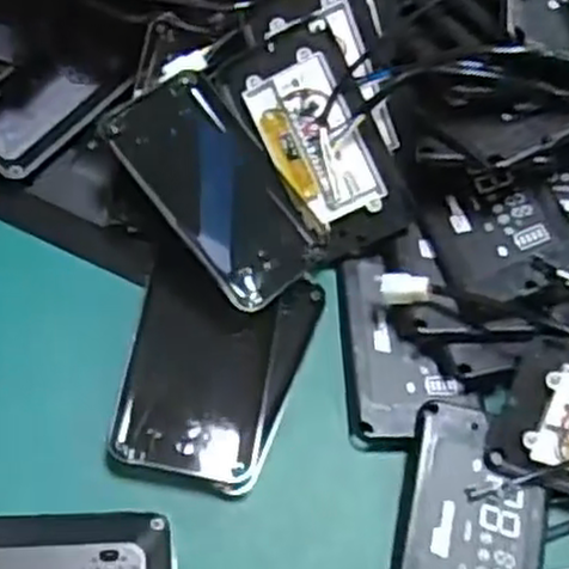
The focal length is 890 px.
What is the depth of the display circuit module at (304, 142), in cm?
61.9
